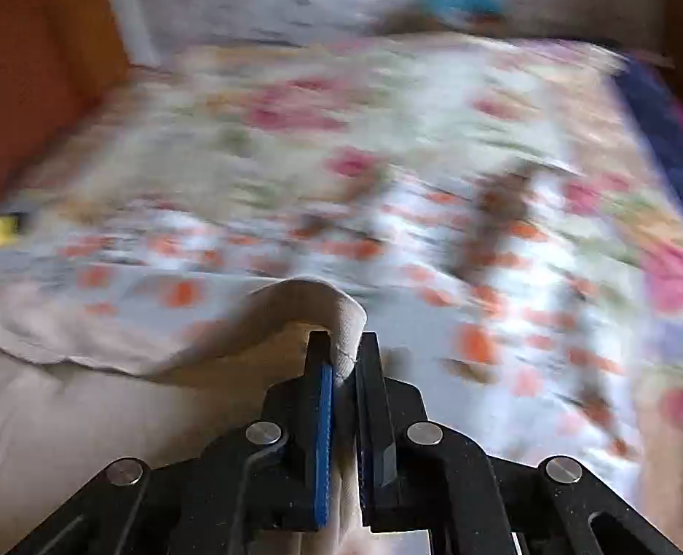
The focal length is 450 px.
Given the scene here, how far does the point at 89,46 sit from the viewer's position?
102.6 centimetres

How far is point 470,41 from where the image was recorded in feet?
3.527

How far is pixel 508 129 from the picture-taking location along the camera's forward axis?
78.9cm

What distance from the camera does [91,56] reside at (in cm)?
104.4

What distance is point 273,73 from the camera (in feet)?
3.594

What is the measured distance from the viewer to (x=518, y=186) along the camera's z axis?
0.613 m

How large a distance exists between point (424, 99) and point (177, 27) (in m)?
1.412

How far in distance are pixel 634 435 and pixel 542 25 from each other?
1544 mm

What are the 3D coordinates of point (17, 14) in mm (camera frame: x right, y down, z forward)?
(-800, -617, 757)

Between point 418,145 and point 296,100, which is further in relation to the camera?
point 296,100

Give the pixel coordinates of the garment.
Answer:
(3, 435)

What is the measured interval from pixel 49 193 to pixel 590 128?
3.650 ft

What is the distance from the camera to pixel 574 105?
811 millimetres

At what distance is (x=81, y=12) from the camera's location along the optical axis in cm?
96.1

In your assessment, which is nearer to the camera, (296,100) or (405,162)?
(405,162)

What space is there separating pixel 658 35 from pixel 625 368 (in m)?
1.571

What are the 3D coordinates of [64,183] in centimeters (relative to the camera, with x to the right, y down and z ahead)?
(-59.6, -18.8, 83.2)

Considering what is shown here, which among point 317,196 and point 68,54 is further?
point 68,54
